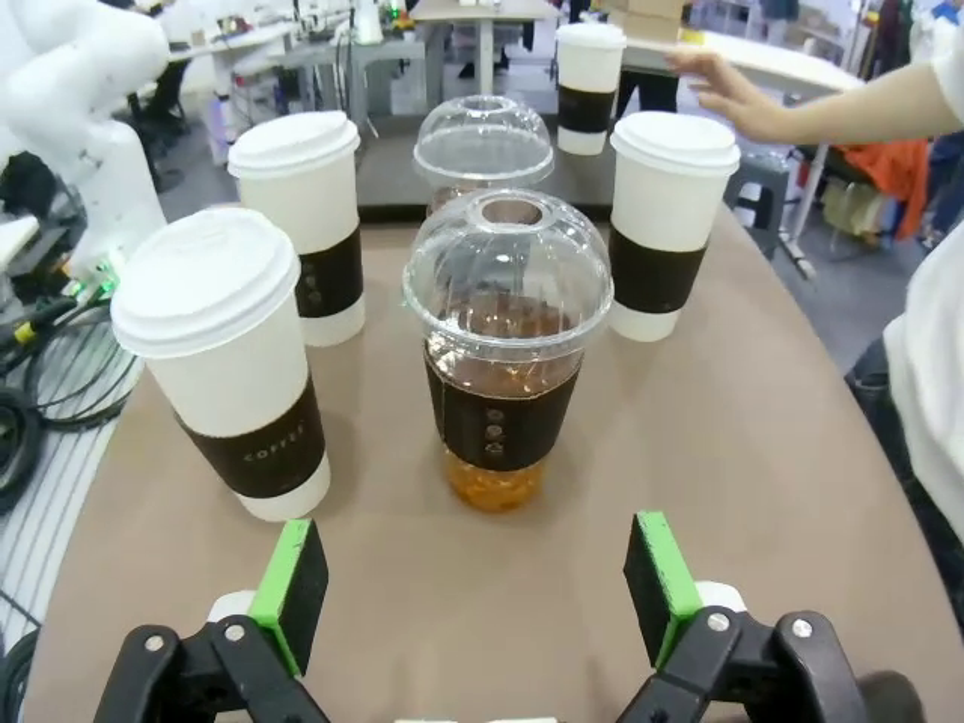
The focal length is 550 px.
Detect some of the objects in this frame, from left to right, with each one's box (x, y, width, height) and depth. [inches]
1. white paper coffee cup: [111, 208, 219, 313]; 7.5 in
2. white paper coffee cup: [229, 111, 136, 235]; 11.8 in
3. clear plastic cup: [404, 190, 209, 322]; 8.0 in
4. clear plastic cup: [413, 95, 141, 120]; 12.1 in
5. white paper coffee cup: [556, 23, 71, 132]; 22.3 in
6. white paper coffee cup: [610, 113, 130, 229]; 12.0 in
7. cardboard box: [610, 12, 71, 30]; 54.9 in
8. gray stool: [725, 154, 64, 105]; 76.5 in
9. orange cloth: [837, 140, 91, 99]; 75.6 in

